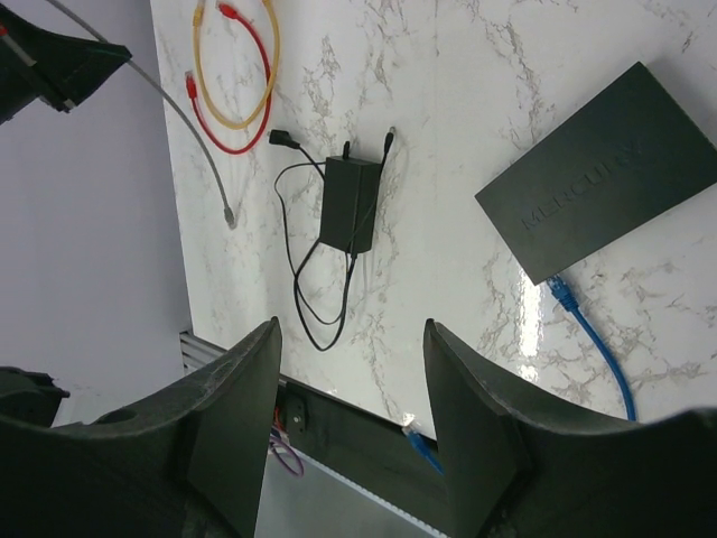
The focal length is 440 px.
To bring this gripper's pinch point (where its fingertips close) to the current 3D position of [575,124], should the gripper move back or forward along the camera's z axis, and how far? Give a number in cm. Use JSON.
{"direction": "forward", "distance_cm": 19.2}

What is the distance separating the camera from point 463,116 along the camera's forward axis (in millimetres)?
427

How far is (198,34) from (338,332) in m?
0.52

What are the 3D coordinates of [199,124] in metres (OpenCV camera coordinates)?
(-0.264, -0.245, 0.737)

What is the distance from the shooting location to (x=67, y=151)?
758 mm

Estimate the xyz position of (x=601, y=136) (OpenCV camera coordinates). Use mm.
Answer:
(186, -102, 330)

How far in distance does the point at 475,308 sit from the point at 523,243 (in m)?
0.10

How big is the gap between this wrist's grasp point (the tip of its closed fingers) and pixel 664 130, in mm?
292

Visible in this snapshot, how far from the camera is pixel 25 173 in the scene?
0.72 meters

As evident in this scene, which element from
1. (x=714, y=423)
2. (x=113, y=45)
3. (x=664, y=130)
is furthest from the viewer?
(x=113, y=45)

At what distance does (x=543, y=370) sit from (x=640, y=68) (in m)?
0.27

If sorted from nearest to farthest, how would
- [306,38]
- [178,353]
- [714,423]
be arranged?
1. [714,423]
2. [306,38]
3. [178,353]

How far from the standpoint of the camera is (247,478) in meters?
0.10

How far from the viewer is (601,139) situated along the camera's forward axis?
33.1cm

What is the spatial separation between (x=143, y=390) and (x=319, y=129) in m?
0.69

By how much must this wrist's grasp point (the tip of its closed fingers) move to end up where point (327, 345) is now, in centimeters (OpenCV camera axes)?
(-3.9, 8.8, 48.1)

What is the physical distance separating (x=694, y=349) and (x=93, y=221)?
2.937ft

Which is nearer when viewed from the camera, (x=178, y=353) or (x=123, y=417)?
(x=123, y=417)

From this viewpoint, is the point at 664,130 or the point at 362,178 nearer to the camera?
the point at 664,130

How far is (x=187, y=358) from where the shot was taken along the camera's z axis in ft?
3.13

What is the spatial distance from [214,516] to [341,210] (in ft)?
1.47

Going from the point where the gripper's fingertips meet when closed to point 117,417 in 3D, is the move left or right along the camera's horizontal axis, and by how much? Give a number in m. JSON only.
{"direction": "left", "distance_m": 0.038}

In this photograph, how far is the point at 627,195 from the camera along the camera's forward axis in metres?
0.33

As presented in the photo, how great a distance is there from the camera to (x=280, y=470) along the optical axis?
0.78m

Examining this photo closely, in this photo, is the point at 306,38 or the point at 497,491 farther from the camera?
the point at 306,38

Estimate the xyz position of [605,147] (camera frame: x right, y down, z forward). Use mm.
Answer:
(189, -93, 330)

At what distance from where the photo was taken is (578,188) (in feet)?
1.14
